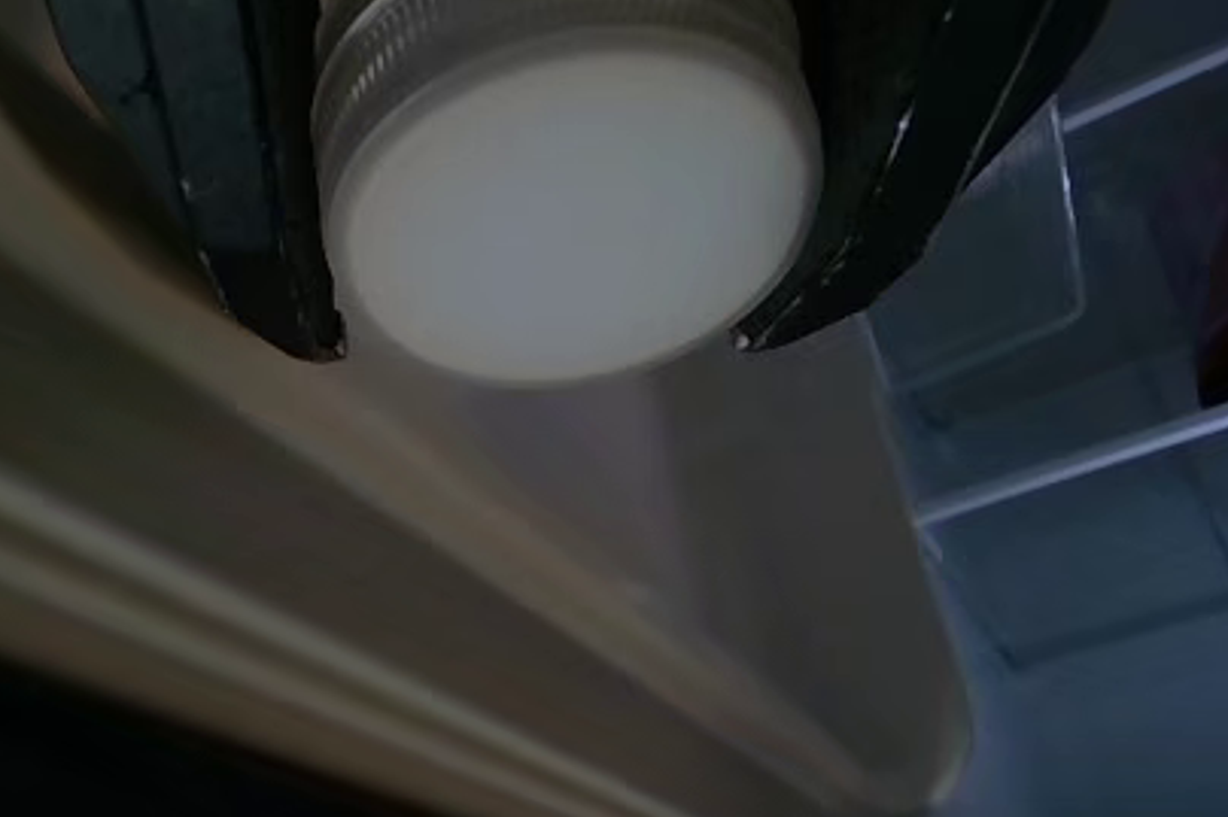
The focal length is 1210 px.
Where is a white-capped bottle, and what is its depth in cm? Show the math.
Position in the image: (557, 201)
Endpoints: (320, 56), (794, 56)
Size in the image = 794 - 320 = 474 px
True size ~ 3.2 cm
Distance from the camera = focal length * true size / size in the image = 1210 * 3.2 / 474 = 8.2 cm
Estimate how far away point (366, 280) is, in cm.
8.8
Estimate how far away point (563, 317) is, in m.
0.091
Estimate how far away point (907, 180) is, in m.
0.081
